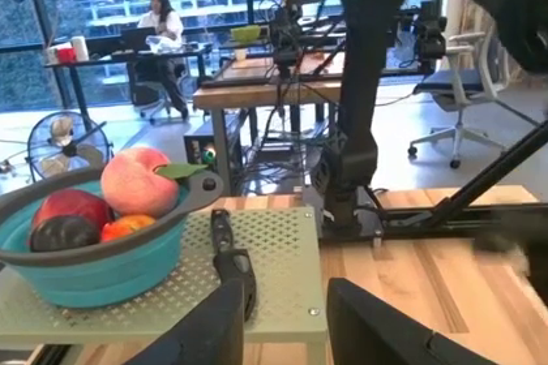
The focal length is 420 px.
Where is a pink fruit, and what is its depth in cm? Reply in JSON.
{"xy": [138, 193], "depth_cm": 39.1}
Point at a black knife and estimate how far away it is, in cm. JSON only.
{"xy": [231, 260], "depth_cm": 39.9}
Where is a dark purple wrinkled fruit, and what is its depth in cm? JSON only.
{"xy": [65, 232], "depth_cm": 33.4}
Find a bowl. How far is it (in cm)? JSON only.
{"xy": [89, 277], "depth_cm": 33.3}
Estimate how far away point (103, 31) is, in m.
4.123
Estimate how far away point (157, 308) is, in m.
0.369
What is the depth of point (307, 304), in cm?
35.7
